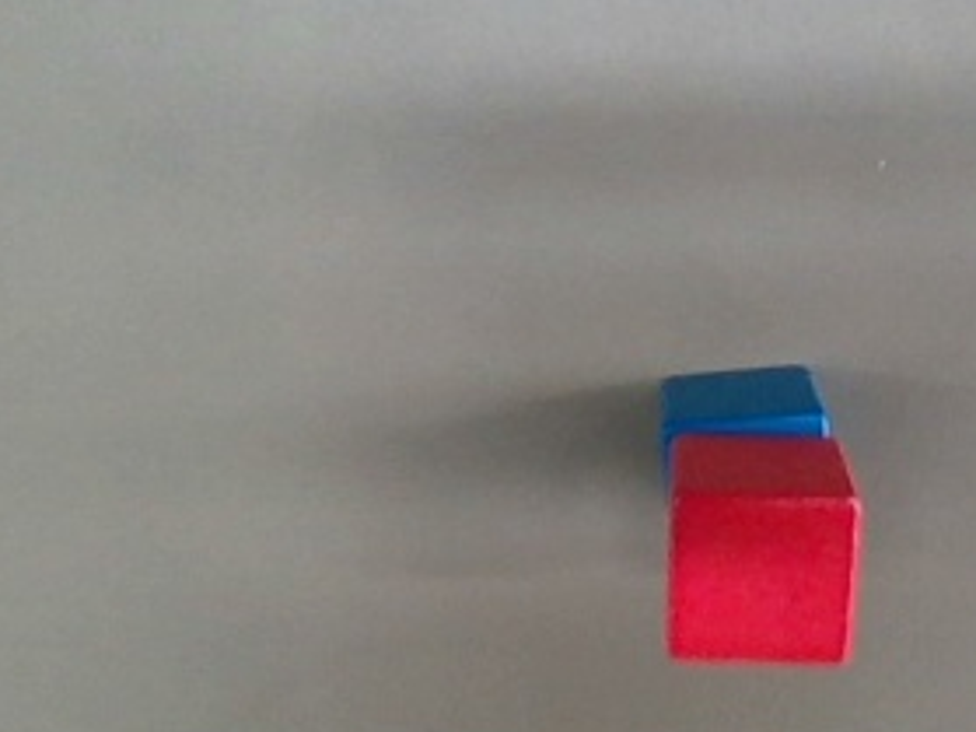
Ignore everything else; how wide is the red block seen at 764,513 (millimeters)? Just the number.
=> 49
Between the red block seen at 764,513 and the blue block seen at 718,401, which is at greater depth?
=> blue block
